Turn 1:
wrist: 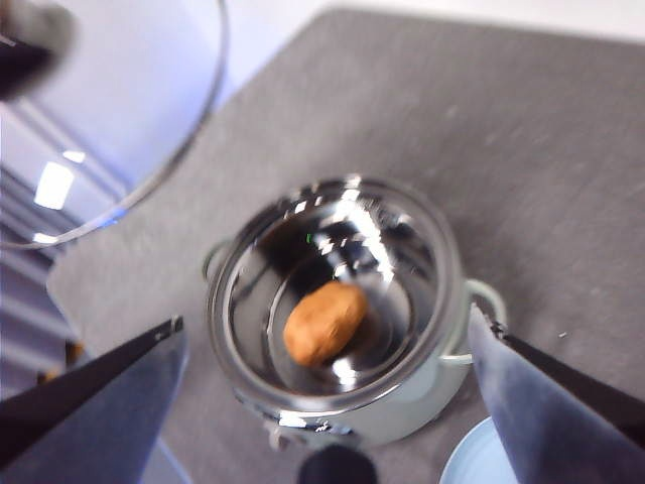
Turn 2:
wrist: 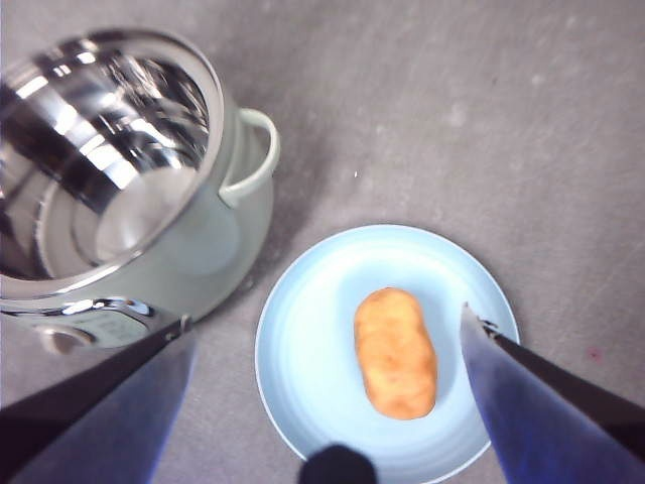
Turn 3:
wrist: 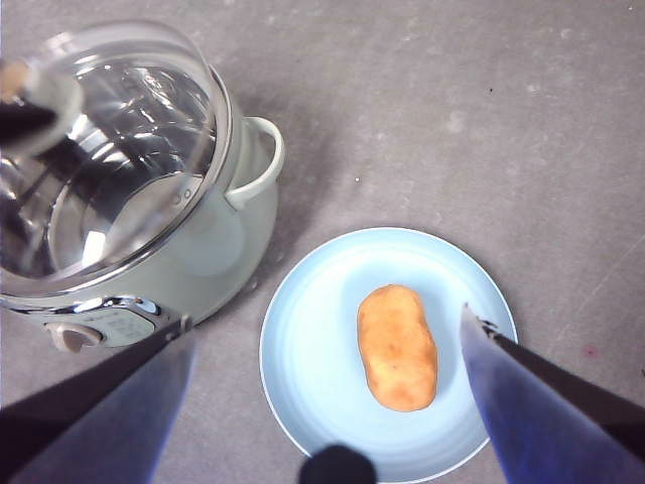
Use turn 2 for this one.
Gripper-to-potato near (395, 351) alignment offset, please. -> 1.8 in to the right, 4.4 in down
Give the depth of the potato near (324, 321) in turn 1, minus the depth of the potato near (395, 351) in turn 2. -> 4.2 in
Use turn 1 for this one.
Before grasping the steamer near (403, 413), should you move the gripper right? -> Yes
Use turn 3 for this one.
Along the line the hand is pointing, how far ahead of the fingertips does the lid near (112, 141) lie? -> 13.0 in
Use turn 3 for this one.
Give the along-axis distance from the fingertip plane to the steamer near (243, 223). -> 8.8 in
